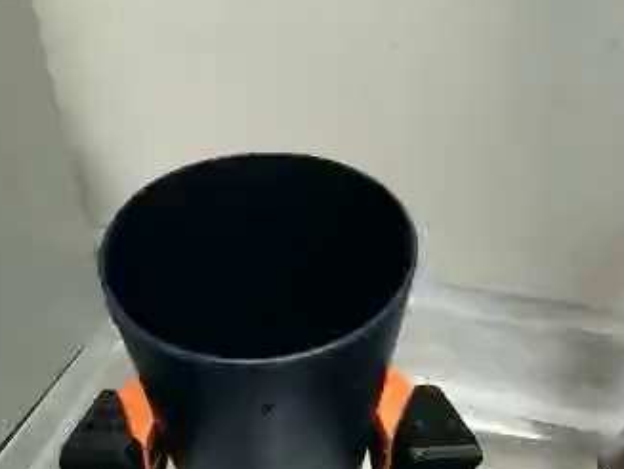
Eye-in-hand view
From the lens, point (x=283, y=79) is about 14.8 in away.
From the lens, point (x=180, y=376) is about 3.3 in away.
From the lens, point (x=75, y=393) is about 15.0 in away.
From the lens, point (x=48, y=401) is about 14.1 in away.
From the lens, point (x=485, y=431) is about 15.9 in away.
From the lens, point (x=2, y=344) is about 12.1 in away.
